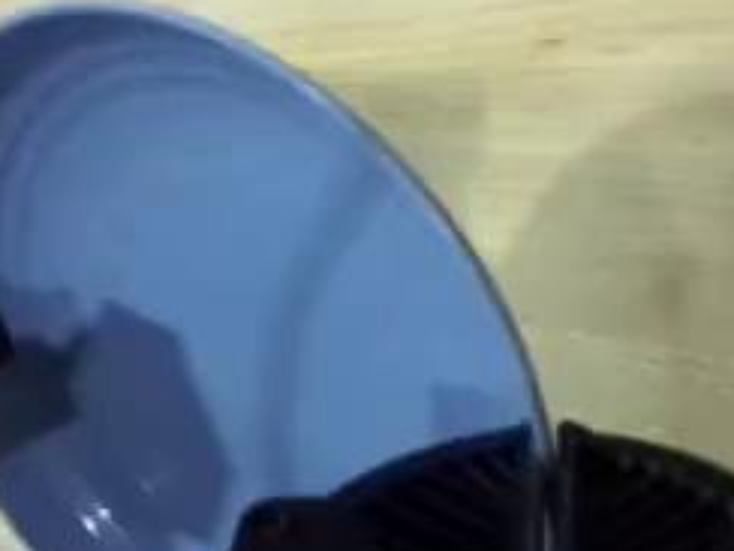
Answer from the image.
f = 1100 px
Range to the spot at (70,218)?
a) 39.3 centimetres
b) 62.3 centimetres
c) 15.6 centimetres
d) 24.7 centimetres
d
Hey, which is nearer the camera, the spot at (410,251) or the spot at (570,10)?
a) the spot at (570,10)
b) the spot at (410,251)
b
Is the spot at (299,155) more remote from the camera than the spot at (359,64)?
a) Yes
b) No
b
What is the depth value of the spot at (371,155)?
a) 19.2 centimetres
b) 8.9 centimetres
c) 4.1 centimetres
a
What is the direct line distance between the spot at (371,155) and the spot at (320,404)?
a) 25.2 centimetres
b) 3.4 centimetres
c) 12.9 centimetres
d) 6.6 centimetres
d
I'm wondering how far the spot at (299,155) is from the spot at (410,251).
2.8 centimetres
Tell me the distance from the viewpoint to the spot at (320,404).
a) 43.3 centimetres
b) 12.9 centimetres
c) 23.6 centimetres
c
